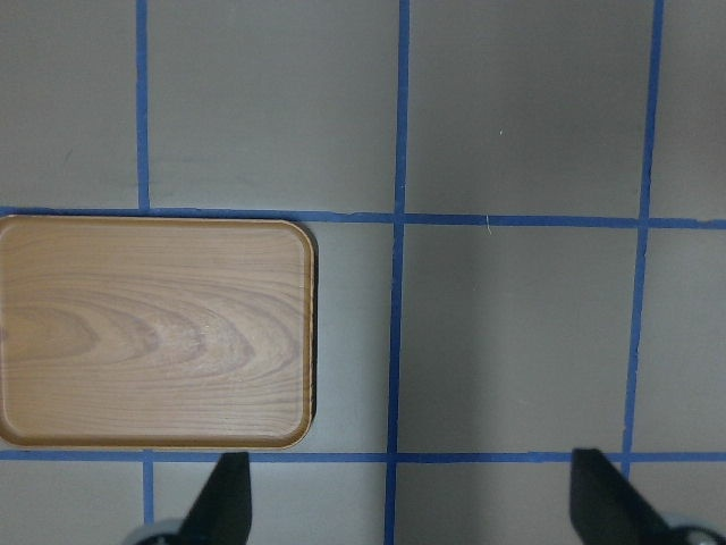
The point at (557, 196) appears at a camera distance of 20.3 in.
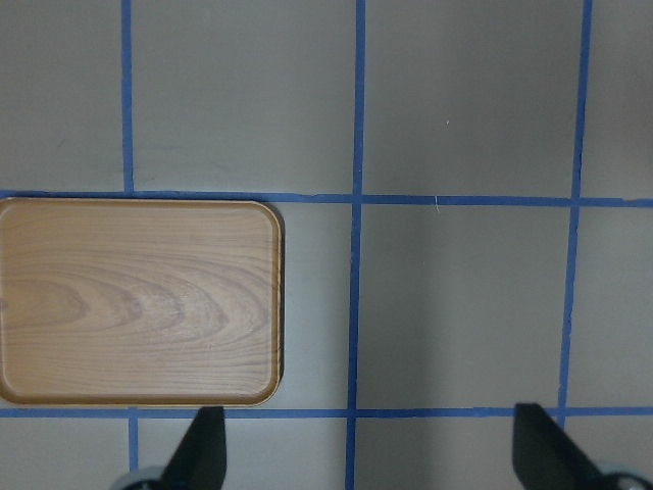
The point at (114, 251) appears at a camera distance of 19.9 in.
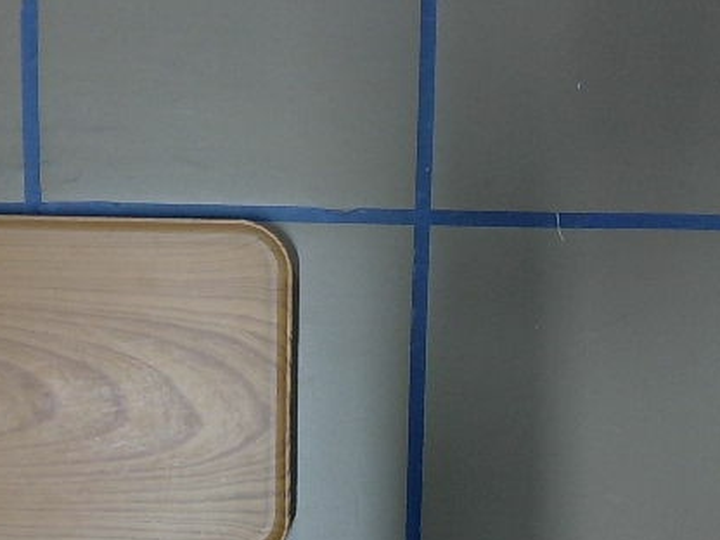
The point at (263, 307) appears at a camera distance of 20.1 in.
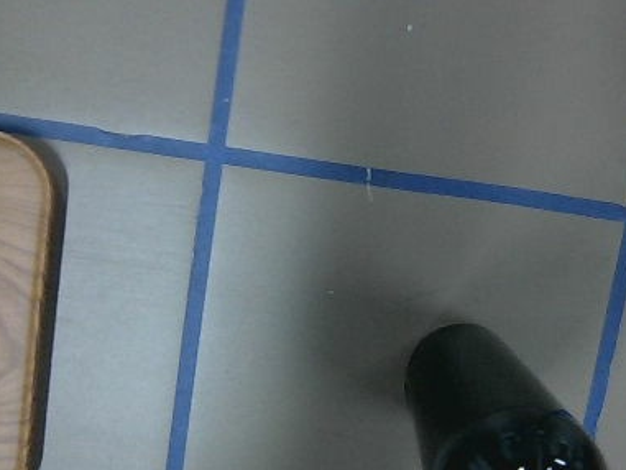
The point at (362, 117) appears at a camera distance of 16.9 in.
